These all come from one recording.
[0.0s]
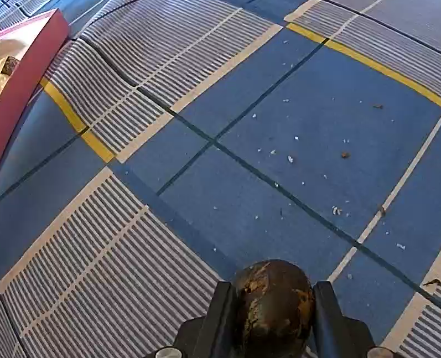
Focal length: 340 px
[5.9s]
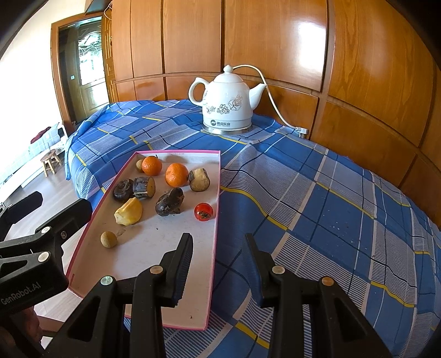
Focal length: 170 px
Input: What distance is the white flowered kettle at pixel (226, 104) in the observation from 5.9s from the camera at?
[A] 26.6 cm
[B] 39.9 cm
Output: [B]
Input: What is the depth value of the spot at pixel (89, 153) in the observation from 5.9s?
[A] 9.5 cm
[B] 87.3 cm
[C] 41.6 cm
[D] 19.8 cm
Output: [C]
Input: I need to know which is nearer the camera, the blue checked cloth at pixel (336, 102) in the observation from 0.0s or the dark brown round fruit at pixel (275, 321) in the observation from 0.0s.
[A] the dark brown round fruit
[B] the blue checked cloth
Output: [A]
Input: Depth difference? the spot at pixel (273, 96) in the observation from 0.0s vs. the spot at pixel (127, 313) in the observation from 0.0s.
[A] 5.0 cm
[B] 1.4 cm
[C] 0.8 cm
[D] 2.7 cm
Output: [A]
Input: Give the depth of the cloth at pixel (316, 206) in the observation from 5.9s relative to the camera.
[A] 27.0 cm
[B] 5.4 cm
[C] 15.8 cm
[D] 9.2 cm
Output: [A]
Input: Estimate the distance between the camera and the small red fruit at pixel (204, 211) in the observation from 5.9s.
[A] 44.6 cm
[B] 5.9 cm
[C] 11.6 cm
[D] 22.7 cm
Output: [D]
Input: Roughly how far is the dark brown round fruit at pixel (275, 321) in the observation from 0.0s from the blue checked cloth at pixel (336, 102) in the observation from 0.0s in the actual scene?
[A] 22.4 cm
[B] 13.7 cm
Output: [B]
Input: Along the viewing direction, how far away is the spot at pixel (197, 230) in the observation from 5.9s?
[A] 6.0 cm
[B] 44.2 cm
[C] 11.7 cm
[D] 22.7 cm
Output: [D]
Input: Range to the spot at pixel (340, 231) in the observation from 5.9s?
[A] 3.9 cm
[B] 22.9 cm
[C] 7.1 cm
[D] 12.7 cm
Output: [B]
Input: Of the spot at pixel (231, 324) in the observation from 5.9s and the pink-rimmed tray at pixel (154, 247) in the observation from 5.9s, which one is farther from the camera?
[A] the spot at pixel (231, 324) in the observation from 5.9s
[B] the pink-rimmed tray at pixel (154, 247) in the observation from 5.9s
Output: [B]
